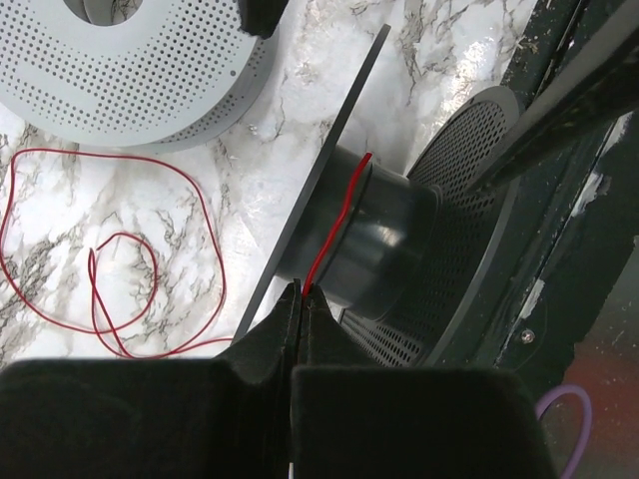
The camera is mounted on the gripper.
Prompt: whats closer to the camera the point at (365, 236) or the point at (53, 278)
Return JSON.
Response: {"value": "point at (365, 236)"}

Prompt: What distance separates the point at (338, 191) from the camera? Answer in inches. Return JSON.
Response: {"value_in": 7.1}

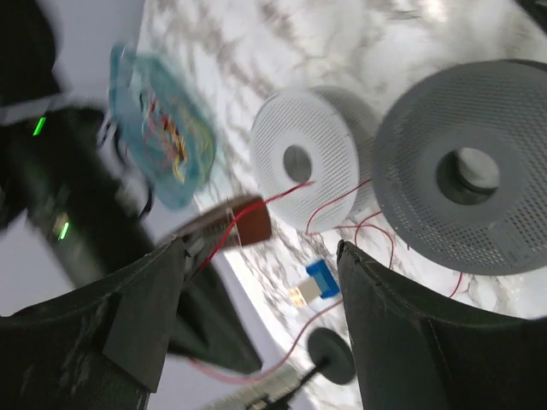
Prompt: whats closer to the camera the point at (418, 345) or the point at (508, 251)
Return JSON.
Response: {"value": "point at (418, 345)"}

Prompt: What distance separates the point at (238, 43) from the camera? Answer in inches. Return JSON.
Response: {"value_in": 22.3}

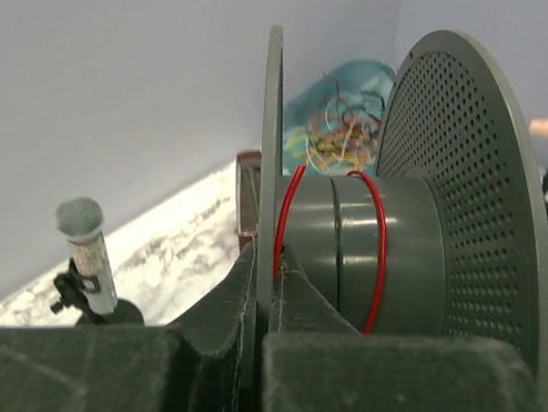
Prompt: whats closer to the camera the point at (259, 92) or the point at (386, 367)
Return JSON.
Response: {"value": "point at (386, 367)"}

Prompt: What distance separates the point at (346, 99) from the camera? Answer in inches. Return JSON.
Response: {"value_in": 39.8}

